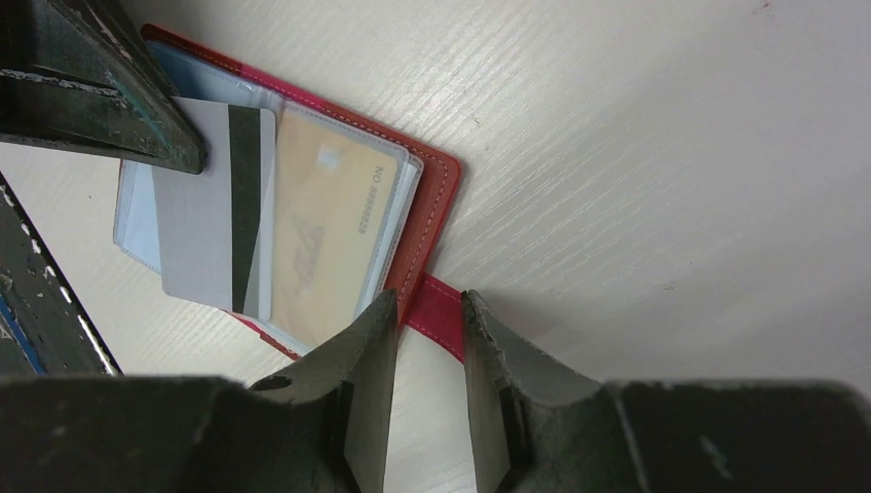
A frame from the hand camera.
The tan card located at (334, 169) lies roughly 2.2 inches from the fingertips.
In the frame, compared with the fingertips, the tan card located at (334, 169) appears higher.
